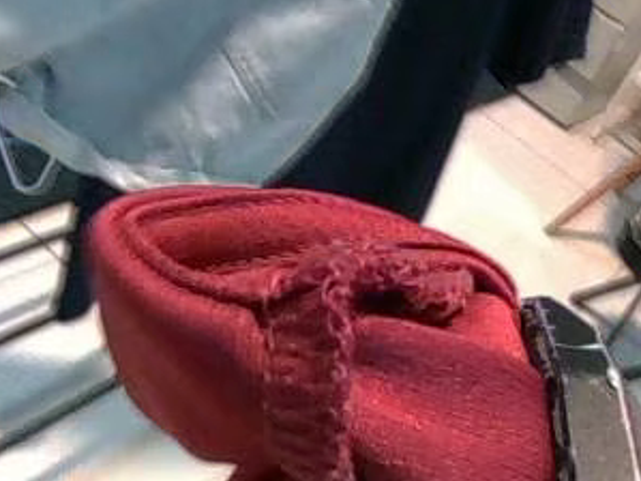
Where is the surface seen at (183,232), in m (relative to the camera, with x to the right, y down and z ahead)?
(-0.014, -0.001, 0.092)

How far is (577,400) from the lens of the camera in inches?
2.90

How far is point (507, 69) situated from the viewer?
79.6cm

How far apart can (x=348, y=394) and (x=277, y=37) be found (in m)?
0.503

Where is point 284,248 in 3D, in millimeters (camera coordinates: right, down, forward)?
(-4, 1, 91)

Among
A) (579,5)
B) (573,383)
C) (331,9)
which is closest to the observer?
(573,383)

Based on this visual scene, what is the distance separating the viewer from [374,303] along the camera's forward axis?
0.077m

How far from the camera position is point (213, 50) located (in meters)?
0.552

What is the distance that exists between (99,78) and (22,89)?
0.044 m

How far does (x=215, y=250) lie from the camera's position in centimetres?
9.2

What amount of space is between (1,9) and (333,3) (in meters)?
0.188

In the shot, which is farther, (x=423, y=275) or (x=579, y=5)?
(x=579, y=5)

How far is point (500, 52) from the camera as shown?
30.93 inches

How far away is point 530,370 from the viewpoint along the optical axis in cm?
7.5

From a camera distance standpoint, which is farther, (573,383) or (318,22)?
(318,22)

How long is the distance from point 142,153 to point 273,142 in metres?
0.084

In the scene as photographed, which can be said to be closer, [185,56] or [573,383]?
[573,383]

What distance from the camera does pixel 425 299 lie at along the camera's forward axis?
0.081 metres

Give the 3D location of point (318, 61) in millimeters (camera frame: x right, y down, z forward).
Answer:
(0, -117, 565)

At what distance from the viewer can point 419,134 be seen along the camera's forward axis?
795 mm

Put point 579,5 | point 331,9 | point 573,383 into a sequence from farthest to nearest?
point 579,5 → point 331,9 → point 573,383

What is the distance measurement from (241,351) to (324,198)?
0.032 m

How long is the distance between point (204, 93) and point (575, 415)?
505 millimetres
